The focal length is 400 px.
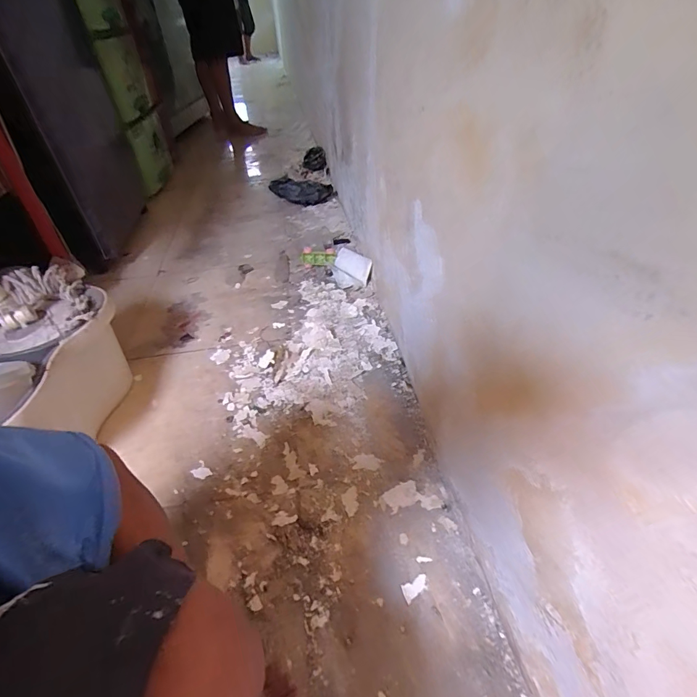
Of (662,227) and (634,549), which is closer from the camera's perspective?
(662,227)

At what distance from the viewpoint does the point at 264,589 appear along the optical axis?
0.55 metres

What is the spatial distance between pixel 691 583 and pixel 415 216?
55.0 cm

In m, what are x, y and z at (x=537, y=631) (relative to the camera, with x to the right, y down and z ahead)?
(0.203, 0.304, 0.432)

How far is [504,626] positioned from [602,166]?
52.8cm

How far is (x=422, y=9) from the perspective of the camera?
0.70 m

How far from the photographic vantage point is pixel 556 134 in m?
0.30

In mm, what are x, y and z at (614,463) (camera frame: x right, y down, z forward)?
(190, 82, 287)

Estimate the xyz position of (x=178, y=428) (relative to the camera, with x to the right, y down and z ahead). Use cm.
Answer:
(-32.9, 15.6, 77.6)

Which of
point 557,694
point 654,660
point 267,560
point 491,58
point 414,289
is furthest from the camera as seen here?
point 414,289

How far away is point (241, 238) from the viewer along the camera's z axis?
4.795ft

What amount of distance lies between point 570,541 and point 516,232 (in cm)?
28.0

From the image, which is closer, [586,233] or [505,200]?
[586,233]

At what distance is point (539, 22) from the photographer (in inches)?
11.95

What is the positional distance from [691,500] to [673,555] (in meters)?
0.04

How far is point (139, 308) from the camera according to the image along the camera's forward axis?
113.1cm

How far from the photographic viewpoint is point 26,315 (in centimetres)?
72.3

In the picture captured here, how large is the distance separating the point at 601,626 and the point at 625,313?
259mm

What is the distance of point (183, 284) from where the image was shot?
3.975 ft

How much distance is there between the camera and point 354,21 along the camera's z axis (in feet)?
3.21

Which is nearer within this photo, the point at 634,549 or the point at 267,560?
the point at 634,549

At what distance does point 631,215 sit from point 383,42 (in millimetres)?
711

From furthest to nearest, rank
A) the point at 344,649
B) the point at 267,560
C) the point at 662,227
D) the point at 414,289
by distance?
the point at 414,289
the point at 267,560
the point at 344,649
the point at 662,227
